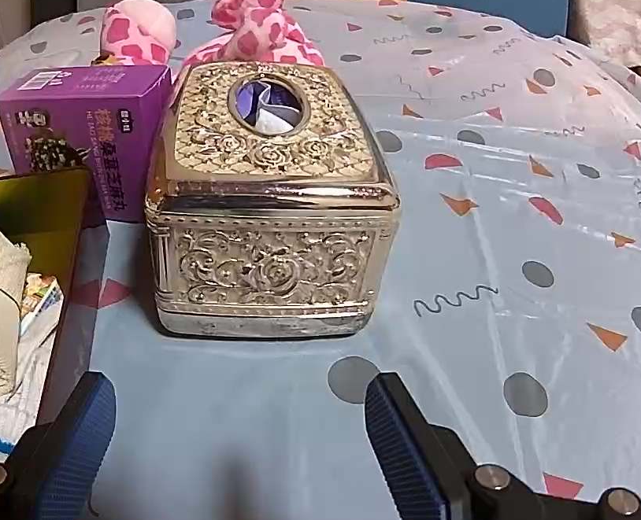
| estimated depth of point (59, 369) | 7 in |
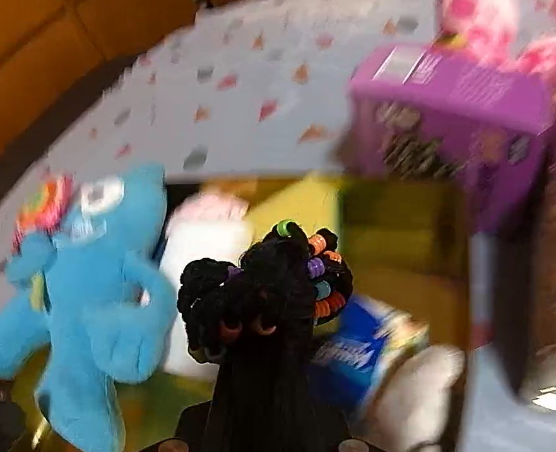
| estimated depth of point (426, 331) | 8 in |
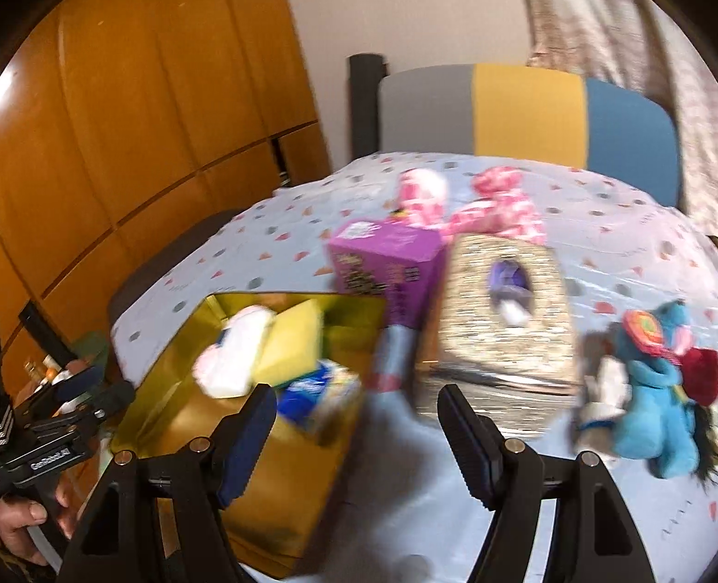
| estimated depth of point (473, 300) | 8 in |
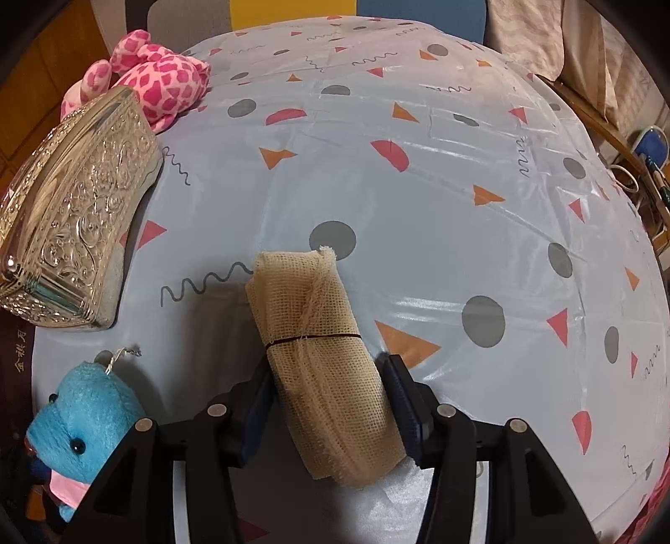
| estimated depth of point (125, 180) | 5 in |
